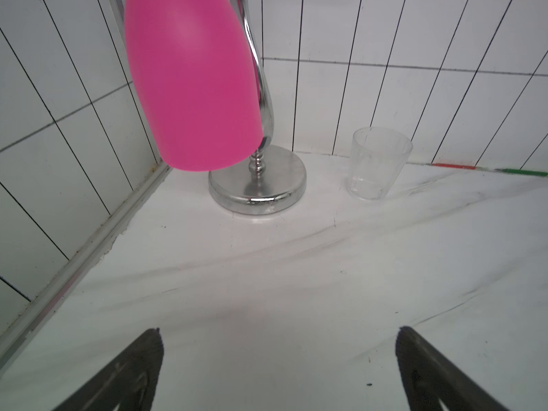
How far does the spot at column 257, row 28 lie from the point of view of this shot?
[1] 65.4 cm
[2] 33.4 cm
2
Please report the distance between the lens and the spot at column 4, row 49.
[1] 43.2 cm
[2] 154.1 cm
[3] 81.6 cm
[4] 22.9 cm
4
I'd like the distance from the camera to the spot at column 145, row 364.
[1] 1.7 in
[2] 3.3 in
2
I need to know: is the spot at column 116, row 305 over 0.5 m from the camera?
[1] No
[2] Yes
1
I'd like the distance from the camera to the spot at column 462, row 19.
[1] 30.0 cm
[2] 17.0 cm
1
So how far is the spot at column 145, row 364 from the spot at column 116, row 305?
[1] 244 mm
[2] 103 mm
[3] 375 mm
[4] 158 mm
4
